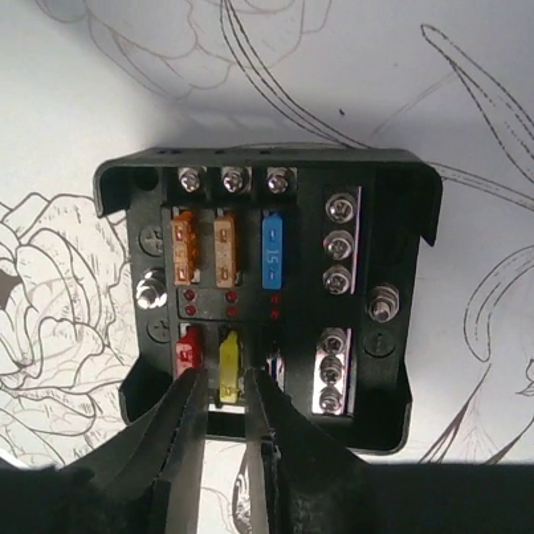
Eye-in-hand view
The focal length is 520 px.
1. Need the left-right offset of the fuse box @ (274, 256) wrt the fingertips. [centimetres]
right: 1.7 cm
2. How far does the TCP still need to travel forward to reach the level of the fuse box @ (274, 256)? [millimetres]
20 mm
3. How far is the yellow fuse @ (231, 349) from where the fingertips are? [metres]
0.011 m
